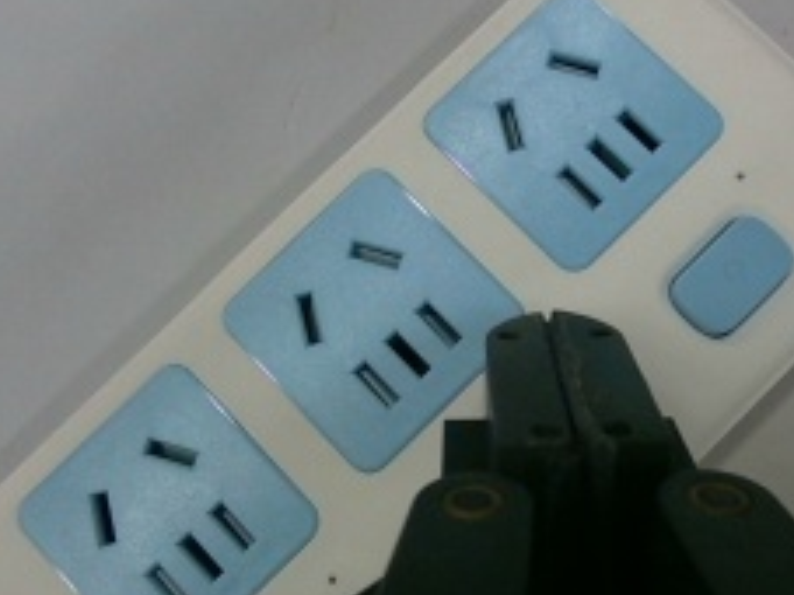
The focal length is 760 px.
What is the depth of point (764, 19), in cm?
14.9
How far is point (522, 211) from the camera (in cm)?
11.5
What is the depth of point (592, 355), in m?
0.09
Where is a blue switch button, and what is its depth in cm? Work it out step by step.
Position in the image: (732, 278)
Edges: (688, 321), (774, 234)
Size in pixels = √((774 - 688)² + (321 - 234)²) = 122 px
Actual size ≈ 1.8 cm
Depth = focal length · actual size / size in pixels = 760 · 1.8 / 122 = 11.2 cm
